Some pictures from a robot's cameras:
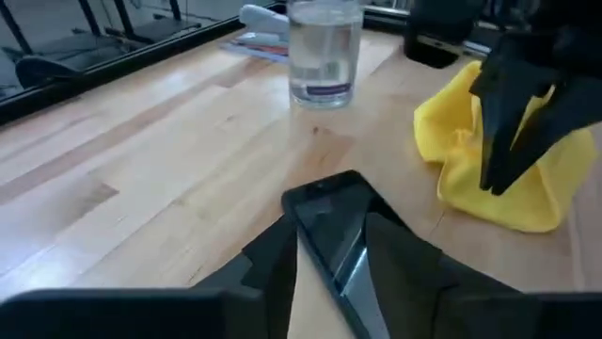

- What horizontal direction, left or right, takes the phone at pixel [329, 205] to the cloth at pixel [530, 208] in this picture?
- right
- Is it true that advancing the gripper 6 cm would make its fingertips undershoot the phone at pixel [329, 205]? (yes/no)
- yes
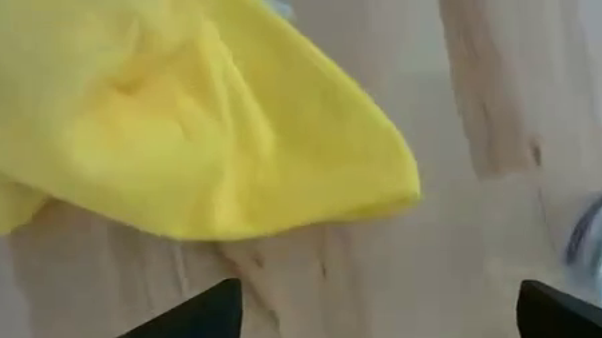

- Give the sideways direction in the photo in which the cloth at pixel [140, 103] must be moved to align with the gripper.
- right
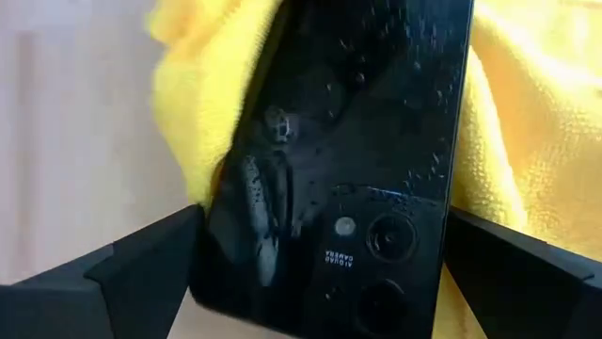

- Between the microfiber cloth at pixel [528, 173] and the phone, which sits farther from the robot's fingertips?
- the microfiber cloth
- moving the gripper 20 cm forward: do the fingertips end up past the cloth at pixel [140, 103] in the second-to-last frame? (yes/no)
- yes
